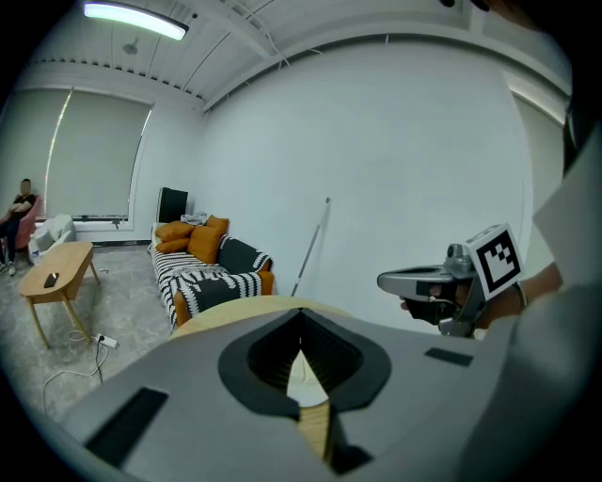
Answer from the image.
Distance from point column 187, row 193 to point column 230, row 294?
[A] 197.9cm [B] 407.4cm [C] 284.0cm

[A] 197.9cm

Would you say the plate at column 297, row 369 sits under 15cm away from the camera?
[A] Yes [B] No

[B] No

How far from the camera would you say point column 199, row 249 is?
[A] 185.9cm [B] 126.6cm

[B] 126.6cm

What's the distance to point column 394, row 219 from the camera position?
[A] 65.5cm [B] 152.7cm [C] 233.1cm [D] 100.0cm

[A] 65.5cm

